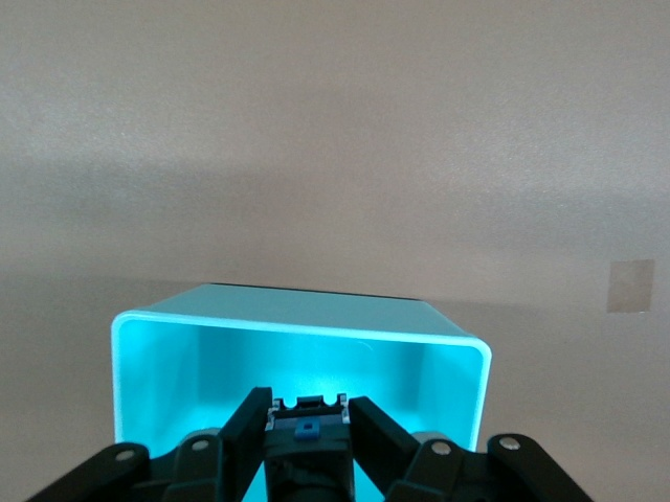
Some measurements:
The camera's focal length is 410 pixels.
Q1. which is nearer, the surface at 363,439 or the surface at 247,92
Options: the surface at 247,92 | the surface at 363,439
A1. the surface at 363,439

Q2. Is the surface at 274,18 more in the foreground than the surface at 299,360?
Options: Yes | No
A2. Yes

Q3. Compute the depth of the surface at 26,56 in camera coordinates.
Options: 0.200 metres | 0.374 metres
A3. 0.200 metres

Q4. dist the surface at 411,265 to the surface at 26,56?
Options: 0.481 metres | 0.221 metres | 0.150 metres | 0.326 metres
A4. 0.221 metres

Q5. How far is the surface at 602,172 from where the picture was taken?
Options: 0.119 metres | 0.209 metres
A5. 0.209 metres

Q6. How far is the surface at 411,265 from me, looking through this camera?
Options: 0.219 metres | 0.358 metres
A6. 0.219 metres

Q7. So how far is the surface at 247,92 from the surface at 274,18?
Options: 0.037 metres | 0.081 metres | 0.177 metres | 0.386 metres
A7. 0.037 metres

